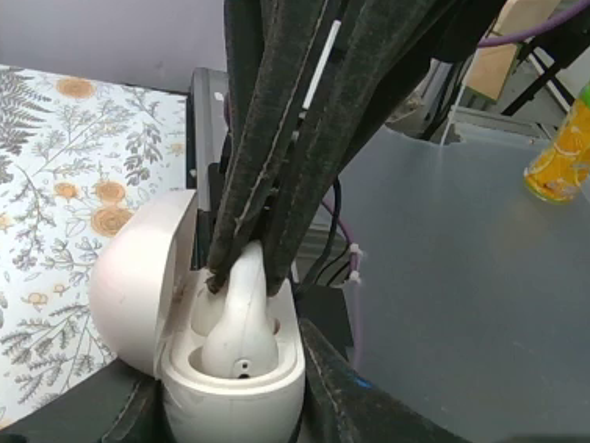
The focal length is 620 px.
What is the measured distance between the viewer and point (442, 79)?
0.773m

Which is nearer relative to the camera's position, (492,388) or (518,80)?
(492,388)

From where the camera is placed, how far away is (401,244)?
62.6 centimetres

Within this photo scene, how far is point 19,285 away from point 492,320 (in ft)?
1.360

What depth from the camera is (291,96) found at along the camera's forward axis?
100 millimetres

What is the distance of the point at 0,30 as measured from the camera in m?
0.676

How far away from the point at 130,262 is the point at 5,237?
0.436m

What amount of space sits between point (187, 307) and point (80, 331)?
35.7cm

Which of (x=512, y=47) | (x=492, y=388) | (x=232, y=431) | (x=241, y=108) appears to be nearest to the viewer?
(x=232, y=431)

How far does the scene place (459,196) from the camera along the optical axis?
72.5cm

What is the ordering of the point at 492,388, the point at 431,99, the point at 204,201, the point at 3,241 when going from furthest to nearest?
the point at 431,99 → the point at 204,201 → the point at 492,388 → the point at 3,241

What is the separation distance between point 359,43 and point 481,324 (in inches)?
20.26

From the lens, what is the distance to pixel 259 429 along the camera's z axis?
9.2cm

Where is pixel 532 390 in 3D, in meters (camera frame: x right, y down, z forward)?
(0.201, 0.143, 0.529)

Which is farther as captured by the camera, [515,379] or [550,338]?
[550,338]

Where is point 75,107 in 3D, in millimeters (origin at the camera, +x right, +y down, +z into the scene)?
(-231, -121, 636)

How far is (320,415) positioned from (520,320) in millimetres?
552

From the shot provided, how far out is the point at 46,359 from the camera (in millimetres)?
407

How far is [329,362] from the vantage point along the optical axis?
10.8 centimetres

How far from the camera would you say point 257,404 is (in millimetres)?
91

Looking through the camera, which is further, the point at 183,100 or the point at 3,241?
the point at 183,100

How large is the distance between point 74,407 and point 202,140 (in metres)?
0.579

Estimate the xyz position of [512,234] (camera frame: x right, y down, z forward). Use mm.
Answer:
(239, 15, 699)
